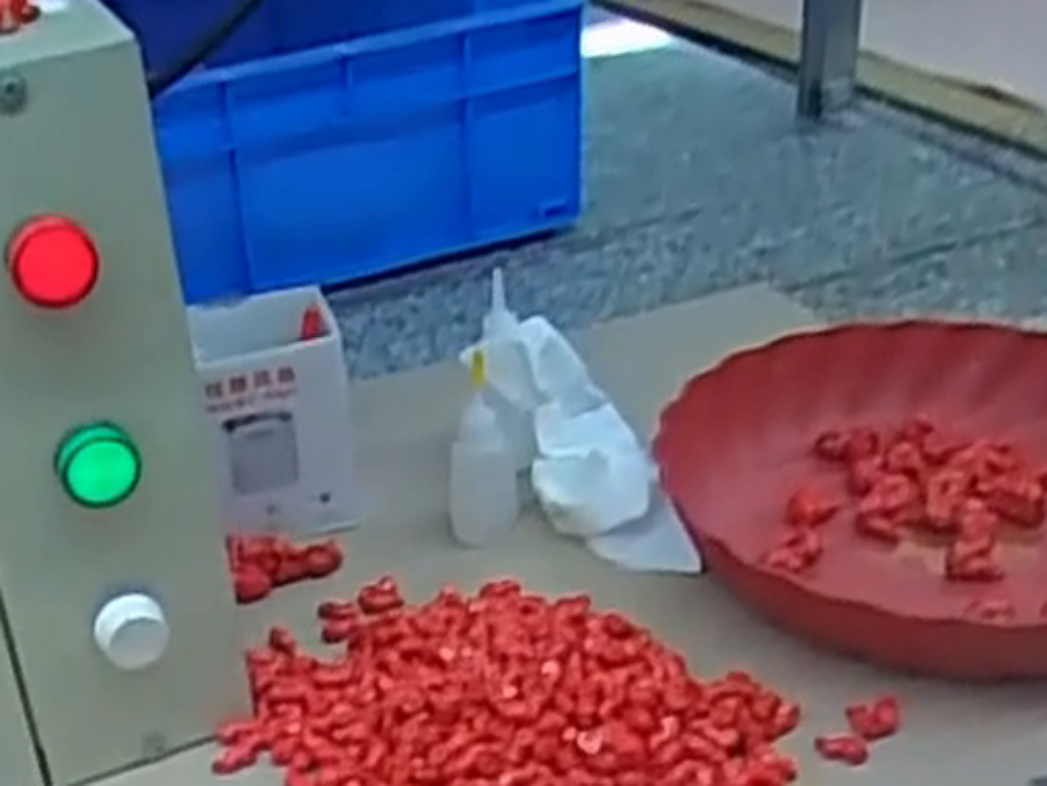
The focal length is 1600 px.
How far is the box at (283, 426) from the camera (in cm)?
75.3
